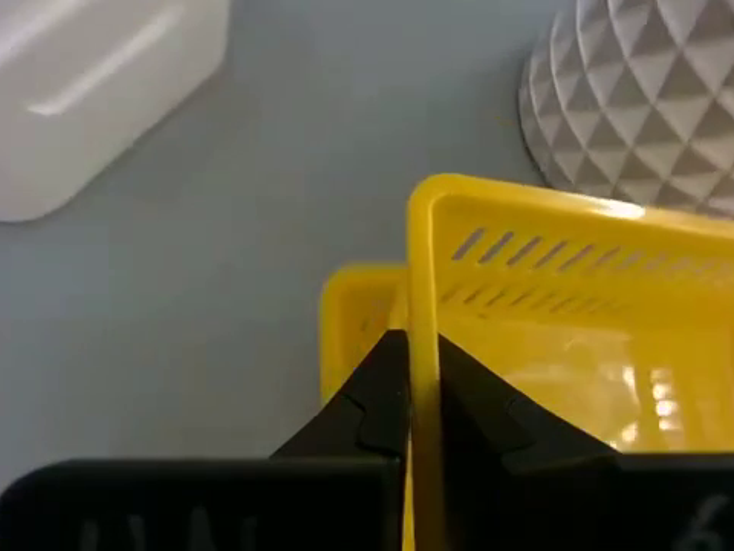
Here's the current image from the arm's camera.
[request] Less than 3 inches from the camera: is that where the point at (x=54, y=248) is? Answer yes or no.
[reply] no
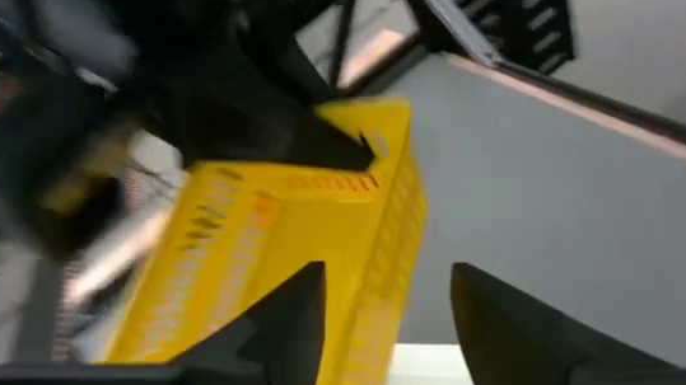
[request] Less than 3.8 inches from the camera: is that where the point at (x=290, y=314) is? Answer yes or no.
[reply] yes
